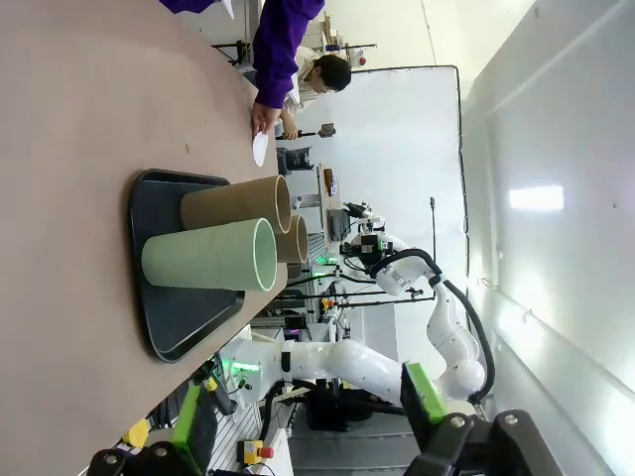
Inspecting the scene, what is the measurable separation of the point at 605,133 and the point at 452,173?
5.690ft

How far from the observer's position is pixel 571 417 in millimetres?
2053

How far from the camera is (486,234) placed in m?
3.754

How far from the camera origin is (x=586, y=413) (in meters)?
1.859

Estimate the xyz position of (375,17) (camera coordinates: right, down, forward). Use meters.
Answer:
(0.748, -2.643, 3.541)

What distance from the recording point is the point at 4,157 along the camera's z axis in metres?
0.214

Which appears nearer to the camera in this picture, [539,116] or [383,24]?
[539,116]

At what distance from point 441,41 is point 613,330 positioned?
3.435m

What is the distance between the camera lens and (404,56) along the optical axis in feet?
11.826

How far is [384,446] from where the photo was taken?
3.434 metres

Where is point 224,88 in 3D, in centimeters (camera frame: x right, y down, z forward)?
(-18.4, -33.6, 70.6)

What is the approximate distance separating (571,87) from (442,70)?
1.476 metres

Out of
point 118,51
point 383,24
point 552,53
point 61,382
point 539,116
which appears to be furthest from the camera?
point 383,24

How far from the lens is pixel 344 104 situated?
333.1 centimetres

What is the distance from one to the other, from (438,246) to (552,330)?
4.676ft

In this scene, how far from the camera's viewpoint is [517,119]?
114.47 inches

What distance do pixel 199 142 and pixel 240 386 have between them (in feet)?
2.286

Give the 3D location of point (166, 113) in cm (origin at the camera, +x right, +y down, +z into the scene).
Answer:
(-21.7, -19.8, 48.5)

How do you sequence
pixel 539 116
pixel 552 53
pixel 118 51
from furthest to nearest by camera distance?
pixel 539 116 → pixel 552 53 → pixel 118 51

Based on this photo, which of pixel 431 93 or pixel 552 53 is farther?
pixel 431 93

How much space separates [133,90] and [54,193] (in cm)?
19.5

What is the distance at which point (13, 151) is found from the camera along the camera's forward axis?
8.81 inches

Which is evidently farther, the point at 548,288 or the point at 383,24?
the point at 383,24
